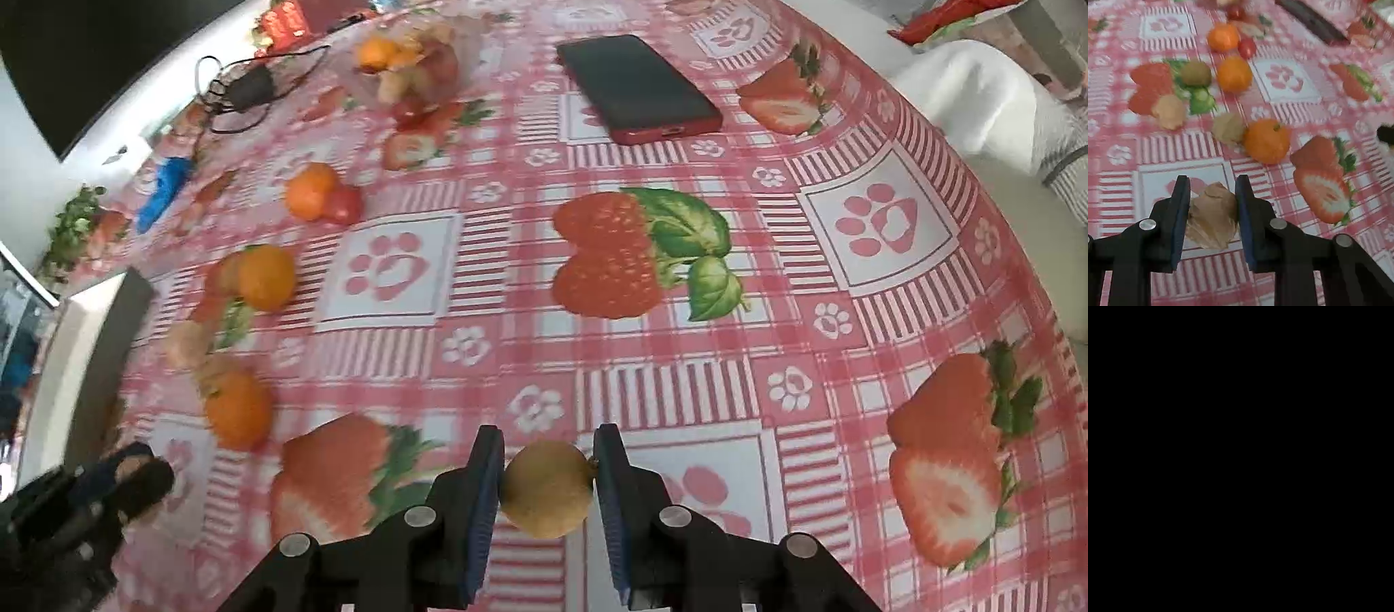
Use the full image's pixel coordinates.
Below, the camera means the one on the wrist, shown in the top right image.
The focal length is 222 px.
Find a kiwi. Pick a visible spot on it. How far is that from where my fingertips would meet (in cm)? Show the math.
Where the fingertips would meet: pixel (1210, 184), depth ≈ 13.1 cm
Kiwi: pixel (1196, 73), depth ≈ 20.4 cm
Forward = object depth - fingertip depth = 20.4 - 13.1 = 7.3 cm
Right of the fingertips ≈ -1.4 cm
Down from the fingertips ≈ -8.5 cm
Total distance = √(forward² + right² + down²) = √(7.3² + (-1.4)² + (-8.5)²) = 11.3 cm
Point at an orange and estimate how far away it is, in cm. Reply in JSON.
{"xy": [1267, 140], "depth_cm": 15.7}
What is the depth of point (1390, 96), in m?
0.258
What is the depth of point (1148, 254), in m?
0.067
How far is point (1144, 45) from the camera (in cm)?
24.8
